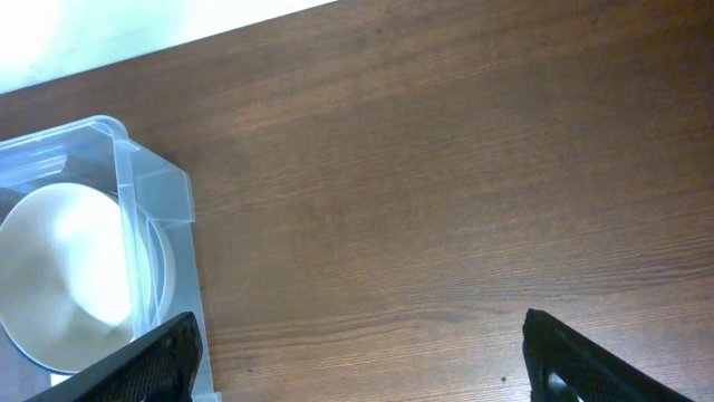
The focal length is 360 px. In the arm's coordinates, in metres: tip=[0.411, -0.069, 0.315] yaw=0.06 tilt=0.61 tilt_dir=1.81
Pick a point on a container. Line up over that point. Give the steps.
Container: at (83, 152)
Spot straight below the gripper: (390, 279)
Offset right in the picture: about -0.321 m
Offset up in the picture: about 0.130 m
Picture right, in the arm's axes = (cos(yaw), sin(yaw)) = (cos(0.06), sin(0.06)) = (0.998, 0.060)
Picture up, in the arm's axes = (-sin(yaw), cos(yaw)) = (-0.060, 0.998)
Move = offset right * picture right + offset up * picture up = -0.321 * (0.998, 0.060) + 0.130 * (-0.060, 0.998) = (-0.328, 0.110) m
New position = tip + move = (0.411, -0.069) + (-0.328, 0.110) = (0.083, 0.041) m
Length of the move = sqrt((-0.328)^2 + 0.110^2) = 0.346 m
Lined up before moving (within 0.02 m)? 0.346 >= 0.02, so no
